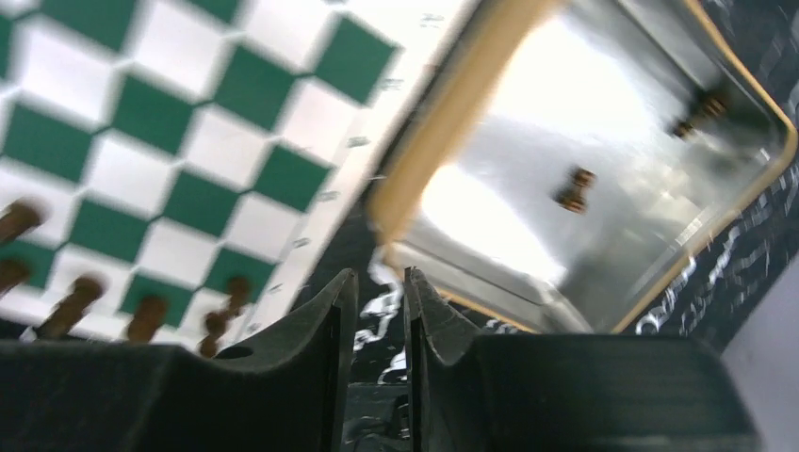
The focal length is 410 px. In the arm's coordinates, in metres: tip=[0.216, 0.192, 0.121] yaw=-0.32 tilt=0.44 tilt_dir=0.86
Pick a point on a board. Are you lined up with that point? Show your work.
Board: at (201, 113)
Going straight down, the gripper lands at: (352, 180)
Gap right in the picture ~ -0.075 m
Gap up in the picture ~ 0.043 m
Picture right, in the arm's axes = (cos(yaw), sin(yaw)) = (cos(-0.32), sin(-0.32)) = (0.949, -0.315)
Picture up, in the arm's axes = (-sin(yaw), cos(yaw)) = (0.315, 0.949)
Move = gap right * picture right + gap up * picture up = -0.075 * (0.949, -0.315) + 0.043 * (0.315, 0.949) = (-0.058, 0.064) m
New position = tip + move = (0.216, 0.192) + (-0.058, 0.064) = (0.158, 0.256) m
Distance to move = sqrt((-0.058)**2 + 0.064**2) = 0.086 m
Lined up (within 0.02 m)? 0.086 >= 0.02, so no
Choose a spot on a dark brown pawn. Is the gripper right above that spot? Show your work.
Dark brown pawn: at (21, 218)
Going straight down, the gripper lands at: (352, 180)
Gap right in the picture ~ -0.170 m
Gap up in the picture ~ -0.005 m
Picture right, in the arm's axes = (cos(yaw), sin(yaw)) = (cos(-0.32), sin(-0.32)) = (0.949, -0.315)
Picture up, in the arm's axes = (-sin(yaw), cos(yaw)) = (0.315, 0.949)
Move = gap right * picture right + gap up * picture up = -0.170 * (0.949, -0.315) + (-0.005) * (0.315, 0.949) = (-0.163, 0.049) m
New position = tip + move = (0.216, 0.192) + (-0.163, 0.049) = (0.053, 0.241) m
Distance to move = sqrt((-0.163)**2 + 0.049**2) = 0.170 m
Lined up (within 0.02 m)? 0.170 >= 0.02, so no
